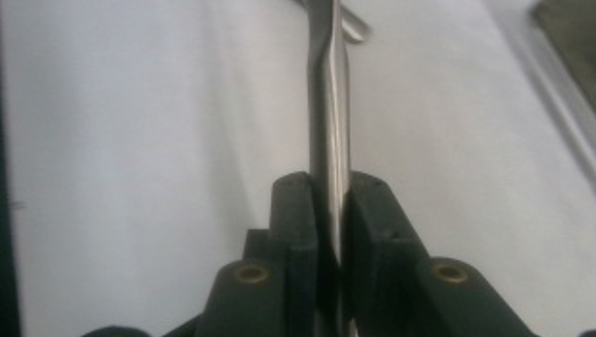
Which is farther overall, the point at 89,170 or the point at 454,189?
the point at 454,189

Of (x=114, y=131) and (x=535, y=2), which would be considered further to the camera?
(x=535, y=2)

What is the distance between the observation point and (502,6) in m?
0.227

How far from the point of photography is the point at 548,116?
20.2 centimetres

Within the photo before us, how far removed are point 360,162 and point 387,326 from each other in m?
0.102

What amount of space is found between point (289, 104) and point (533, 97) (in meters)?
0.123

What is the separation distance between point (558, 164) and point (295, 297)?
0.561 ft

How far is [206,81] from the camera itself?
0.552ft

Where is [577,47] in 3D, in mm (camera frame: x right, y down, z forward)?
(136, -59, 206)

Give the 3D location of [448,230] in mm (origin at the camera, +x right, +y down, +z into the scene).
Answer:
(60, 24, 166)

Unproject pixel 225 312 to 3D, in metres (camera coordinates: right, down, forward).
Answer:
(-0.010, 0.020, 0.058)

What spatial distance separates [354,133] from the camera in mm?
174

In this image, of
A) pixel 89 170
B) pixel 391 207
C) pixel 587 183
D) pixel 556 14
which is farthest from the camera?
pixel 556 14

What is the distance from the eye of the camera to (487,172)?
0.595ft

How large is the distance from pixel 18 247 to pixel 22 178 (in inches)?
0.93

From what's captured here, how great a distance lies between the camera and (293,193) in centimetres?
9.3

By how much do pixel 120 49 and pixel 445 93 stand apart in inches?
5.57

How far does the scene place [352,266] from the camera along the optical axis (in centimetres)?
8.2

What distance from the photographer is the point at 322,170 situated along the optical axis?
3.56 inches

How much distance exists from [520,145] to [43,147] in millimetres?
195

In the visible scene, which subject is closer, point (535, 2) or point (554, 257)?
point (554, 257)

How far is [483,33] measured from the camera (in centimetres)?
21.5

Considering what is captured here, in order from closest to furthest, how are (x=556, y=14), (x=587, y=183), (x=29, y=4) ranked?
(x=29, y=4) < (x=587, y=183) < (x=556, y=14)
